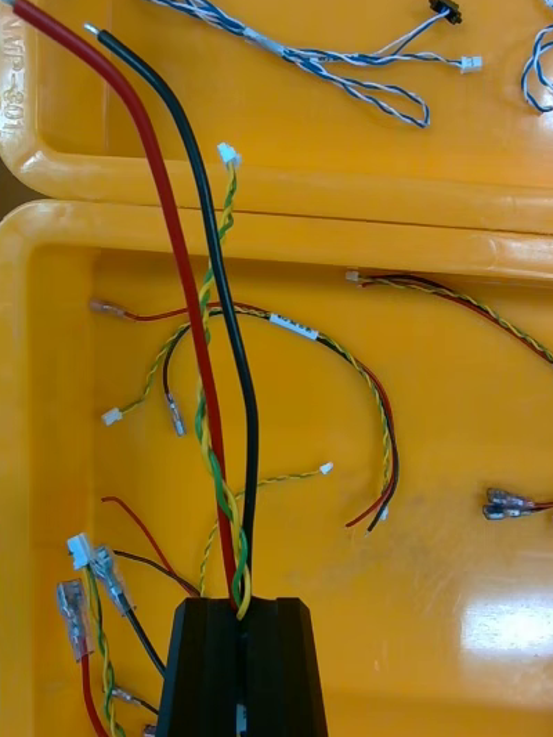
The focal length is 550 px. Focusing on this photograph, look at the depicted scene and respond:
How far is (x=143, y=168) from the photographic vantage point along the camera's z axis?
178 mm

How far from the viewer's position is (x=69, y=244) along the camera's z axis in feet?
0.600

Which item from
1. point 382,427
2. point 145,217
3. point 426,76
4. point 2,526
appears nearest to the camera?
point 145,217

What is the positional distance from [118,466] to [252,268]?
118mm

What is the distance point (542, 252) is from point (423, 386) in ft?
0.301

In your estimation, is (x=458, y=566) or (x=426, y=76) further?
(x=458, y=566)

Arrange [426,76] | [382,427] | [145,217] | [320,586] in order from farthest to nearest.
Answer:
1. [320,586]
2. [382,427]
3. [426,76]
4. [145,217]

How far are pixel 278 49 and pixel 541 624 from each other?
309 mm

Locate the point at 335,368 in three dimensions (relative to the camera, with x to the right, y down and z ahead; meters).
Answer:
(0.027, 0.000, 0.260)

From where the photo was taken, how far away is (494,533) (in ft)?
0.923

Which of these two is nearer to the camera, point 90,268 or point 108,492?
point 90,268

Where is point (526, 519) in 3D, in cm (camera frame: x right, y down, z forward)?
(12.4, 7.5, 28.0)

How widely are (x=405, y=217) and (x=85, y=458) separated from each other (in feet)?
0.600

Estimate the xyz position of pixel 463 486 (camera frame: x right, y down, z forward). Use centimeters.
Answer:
(9.2, 5.7, 27.5)

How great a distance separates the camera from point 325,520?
27.8 centimetres

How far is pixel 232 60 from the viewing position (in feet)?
0.749

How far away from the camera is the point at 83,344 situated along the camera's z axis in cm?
24.6

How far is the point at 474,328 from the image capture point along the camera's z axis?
25.7cm

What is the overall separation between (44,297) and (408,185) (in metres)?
0.137

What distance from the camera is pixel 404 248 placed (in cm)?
18.6

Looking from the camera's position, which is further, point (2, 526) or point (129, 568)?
point (129, 568)

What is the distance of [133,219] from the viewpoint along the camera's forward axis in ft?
0.594

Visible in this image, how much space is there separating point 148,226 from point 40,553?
14.0 cm
